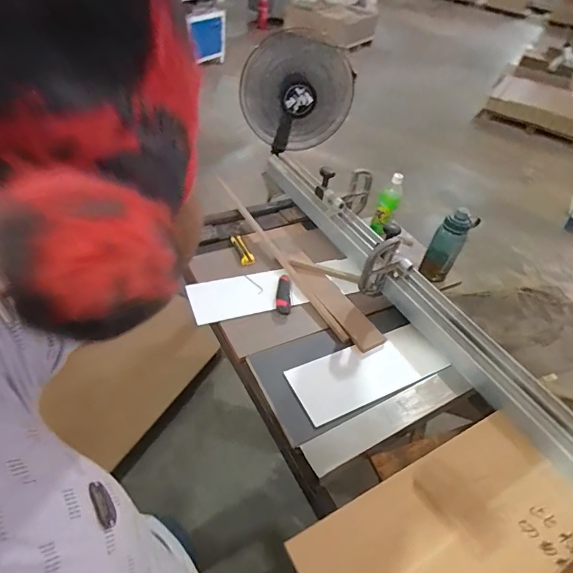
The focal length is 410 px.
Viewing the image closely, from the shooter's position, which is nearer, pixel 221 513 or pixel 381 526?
pixel 381 526

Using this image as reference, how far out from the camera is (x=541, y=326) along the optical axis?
2.14 m

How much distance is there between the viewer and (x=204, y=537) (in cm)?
133.1

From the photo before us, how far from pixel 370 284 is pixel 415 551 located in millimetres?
612

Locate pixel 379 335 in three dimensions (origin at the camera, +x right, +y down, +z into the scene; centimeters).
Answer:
(23.1, 12.2, 100.2)

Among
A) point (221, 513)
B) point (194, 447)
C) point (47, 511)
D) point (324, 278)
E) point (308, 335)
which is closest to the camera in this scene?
point (47, 511)

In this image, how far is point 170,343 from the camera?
212.7 cm

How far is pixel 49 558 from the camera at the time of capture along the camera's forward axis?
0.706 feet

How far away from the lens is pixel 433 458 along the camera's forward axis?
761 millimetres

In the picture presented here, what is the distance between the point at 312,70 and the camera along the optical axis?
146.7cm

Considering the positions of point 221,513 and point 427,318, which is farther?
point 221,513

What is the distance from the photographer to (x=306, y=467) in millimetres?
762

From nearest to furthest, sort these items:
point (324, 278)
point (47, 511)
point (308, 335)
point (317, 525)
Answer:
point (47, 511)
point (317, 525)
point (308, 335)
point (324, 278)

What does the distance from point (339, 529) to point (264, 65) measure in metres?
1.46

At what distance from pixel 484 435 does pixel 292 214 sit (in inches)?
33.60

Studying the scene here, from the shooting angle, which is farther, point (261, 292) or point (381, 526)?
point (261, 292)

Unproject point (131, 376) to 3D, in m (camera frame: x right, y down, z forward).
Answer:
(-0.832, 0.484, 2.168)

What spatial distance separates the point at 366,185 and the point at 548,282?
71.75 inches

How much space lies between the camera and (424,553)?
0.65 metres

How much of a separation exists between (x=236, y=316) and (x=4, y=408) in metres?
0.78

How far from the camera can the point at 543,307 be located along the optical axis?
88.40 inches

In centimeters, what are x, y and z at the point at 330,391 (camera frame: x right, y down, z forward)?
(9.9, 23.2, 89.6)

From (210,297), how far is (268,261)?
0.702 feet
